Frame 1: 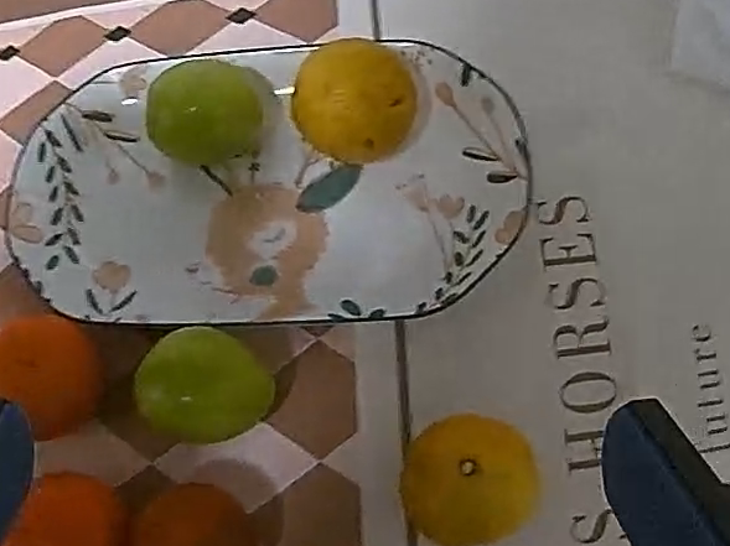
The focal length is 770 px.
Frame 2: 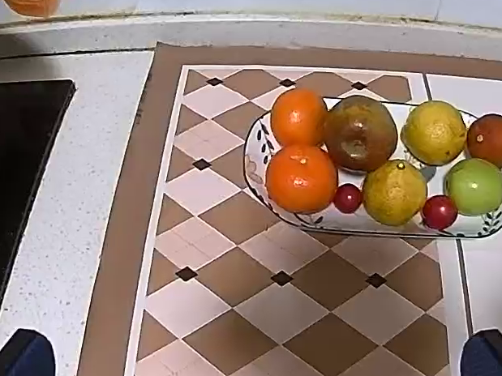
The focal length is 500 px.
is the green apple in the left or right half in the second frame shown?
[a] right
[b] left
[a]
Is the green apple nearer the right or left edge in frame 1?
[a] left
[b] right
[a]
